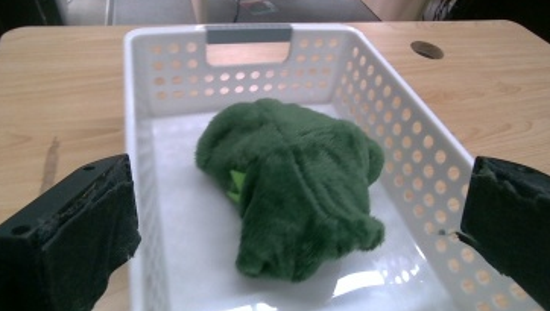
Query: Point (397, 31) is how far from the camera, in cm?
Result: ~52.8 centimetres
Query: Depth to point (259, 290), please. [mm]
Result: ~220 millimetres
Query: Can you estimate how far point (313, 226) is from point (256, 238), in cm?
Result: ~3.6 centimetres
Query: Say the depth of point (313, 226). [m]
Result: ~0.188 metres
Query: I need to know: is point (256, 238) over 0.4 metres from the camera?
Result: no
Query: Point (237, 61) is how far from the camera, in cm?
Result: ~39.4 centimetres
